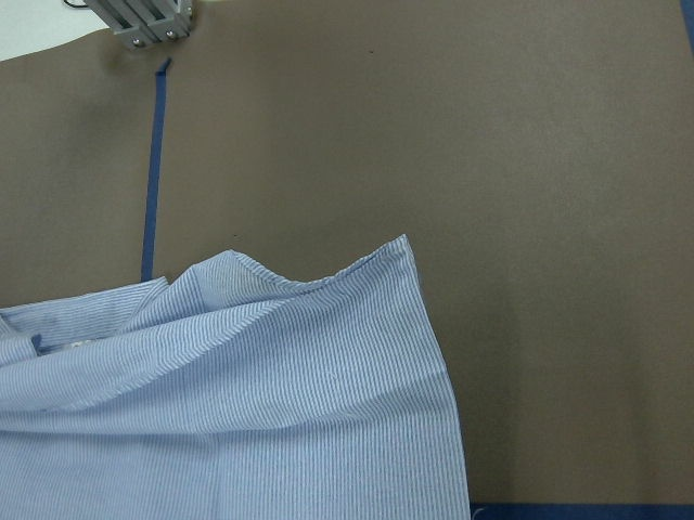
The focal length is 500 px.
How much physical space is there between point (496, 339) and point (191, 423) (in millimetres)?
202

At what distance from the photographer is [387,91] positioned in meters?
0.373

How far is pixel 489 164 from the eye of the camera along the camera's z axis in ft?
1.108

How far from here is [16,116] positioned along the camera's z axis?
47.1 cm

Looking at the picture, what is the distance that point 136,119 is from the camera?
16.94 inches

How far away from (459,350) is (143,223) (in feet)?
0.862

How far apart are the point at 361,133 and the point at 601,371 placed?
0.223m

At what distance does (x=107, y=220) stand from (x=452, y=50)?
0.302 metres

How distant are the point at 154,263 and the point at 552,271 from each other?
287mm

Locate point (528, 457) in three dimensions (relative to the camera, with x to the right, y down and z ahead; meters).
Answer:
(0.103, 0.114, 0.286)

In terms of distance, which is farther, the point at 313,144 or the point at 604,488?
the point at 313,144

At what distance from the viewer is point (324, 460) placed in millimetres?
305

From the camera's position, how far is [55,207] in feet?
1.407

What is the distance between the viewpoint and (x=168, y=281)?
1.248ft

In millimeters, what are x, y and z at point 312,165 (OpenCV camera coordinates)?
(-26, -70, 373)

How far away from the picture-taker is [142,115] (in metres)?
0.430

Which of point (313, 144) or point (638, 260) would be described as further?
point (313, 144)

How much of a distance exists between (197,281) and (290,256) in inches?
2.67

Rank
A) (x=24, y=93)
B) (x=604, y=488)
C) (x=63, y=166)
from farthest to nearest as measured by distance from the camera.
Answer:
(x=24, y=93)
(x=63, y=166)
(x=604, y=488)

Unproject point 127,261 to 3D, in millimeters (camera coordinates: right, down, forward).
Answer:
(-174, 3, 395)

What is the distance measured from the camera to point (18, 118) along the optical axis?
18.48 inches

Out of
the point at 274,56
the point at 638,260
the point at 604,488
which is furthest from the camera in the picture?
the point at 274,56

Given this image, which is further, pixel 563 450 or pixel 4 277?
pixel 4 277
